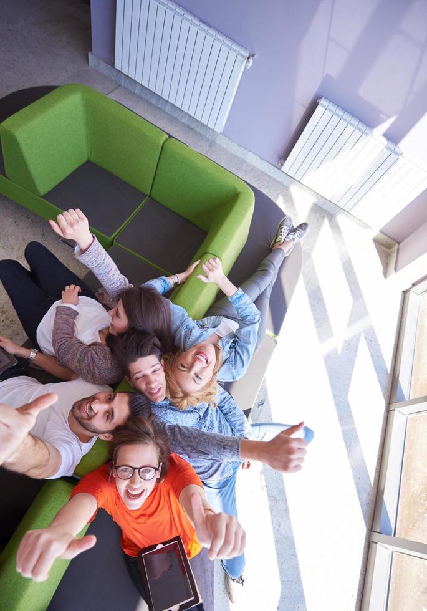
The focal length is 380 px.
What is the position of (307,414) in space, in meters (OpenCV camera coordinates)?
(0.81, 0.93, 3.26)

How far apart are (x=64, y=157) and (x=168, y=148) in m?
0.81

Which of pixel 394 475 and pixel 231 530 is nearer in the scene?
pixel 231 530

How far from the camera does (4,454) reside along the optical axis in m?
1.08

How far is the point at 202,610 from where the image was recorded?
1.82 metres

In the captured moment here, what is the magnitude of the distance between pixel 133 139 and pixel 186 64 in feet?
5.32

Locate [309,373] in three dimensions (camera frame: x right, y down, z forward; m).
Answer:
(0.87, 0.62, 3.42)

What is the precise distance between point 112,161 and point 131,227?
569mm

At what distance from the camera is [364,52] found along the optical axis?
123 inches

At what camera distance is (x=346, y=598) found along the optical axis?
9.11 ft

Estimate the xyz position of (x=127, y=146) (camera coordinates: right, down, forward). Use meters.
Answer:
(-0.65, -1.20, 2.86)

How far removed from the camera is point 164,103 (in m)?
4.39

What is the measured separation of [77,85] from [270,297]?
6.85 feet

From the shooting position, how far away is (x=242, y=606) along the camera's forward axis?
258 centimetres

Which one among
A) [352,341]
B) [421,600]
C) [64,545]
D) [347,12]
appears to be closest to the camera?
[64,545]

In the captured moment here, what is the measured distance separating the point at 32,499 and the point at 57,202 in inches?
80.1

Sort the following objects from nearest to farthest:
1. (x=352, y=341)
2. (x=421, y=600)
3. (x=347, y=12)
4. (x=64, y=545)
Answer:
(x=64, y=545)
(x=421, y=600)
(x=347, y=12)
(x=352, y=341)

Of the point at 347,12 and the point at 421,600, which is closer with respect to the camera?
the point at 421,600

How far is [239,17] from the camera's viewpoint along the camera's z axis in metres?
3.38

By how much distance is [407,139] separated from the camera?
3.50 meters

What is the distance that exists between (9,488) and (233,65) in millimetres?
3832

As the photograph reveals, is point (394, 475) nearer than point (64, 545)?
No

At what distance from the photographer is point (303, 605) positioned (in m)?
2.68
